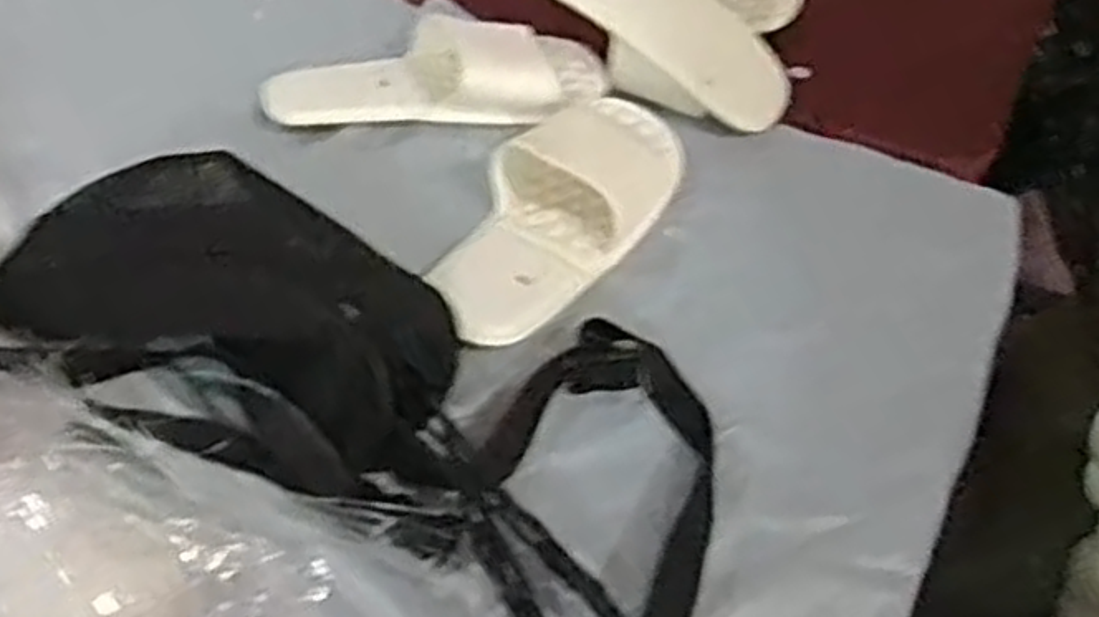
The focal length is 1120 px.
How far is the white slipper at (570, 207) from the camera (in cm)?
72.4
